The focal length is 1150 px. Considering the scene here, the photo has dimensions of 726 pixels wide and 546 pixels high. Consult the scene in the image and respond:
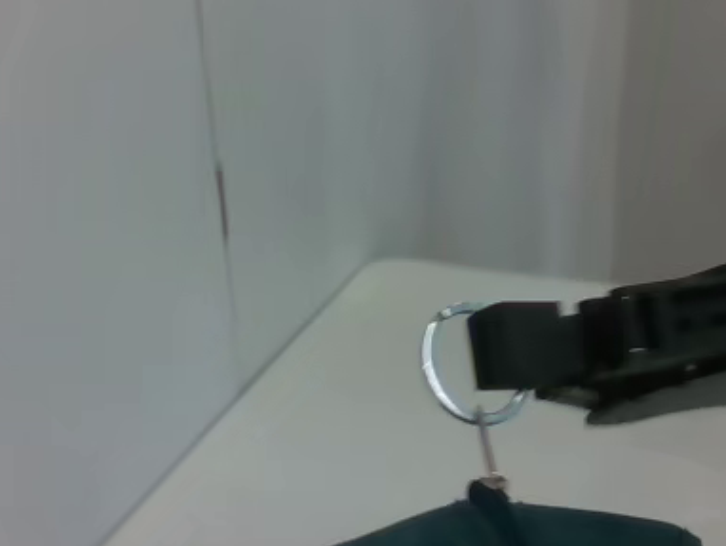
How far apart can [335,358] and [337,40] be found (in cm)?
21.0

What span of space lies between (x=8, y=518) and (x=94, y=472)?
6.6 cm

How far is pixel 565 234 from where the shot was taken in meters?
1.50

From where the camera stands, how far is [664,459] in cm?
64.4

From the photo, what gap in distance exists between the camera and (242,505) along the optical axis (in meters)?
0.62

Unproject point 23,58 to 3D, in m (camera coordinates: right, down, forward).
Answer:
(-0.142, -0.090, 0.482)

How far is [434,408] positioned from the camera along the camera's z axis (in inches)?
27.47

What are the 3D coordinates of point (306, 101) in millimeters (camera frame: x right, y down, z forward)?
(-36, -110, 742)

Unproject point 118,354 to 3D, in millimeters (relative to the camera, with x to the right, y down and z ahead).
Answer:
(-124, 41, 581)

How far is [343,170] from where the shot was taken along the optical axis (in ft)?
2.66

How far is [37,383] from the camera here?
0.52 metres

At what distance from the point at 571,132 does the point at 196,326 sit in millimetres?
901

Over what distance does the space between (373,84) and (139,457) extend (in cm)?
35.1

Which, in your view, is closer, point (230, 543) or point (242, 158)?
point (230, 543)

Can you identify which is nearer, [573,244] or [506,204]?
[506,204]

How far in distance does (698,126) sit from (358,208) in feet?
3.31

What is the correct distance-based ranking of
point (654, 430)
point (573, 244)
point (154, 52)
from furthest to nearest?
point (573, 244), point (654, 430), point (154, 52)

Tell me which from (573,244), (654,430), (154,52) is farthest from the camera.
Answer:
(573,244)

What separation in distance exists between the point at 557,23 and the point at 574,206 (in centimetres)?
30.4

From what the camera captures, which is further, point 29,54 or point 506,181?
point 506,181

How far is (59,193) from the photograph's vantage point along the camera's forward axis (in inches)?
20.36

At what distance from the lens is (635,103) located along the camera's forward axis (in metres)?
1.74

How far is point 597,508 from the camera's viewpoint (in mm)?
608
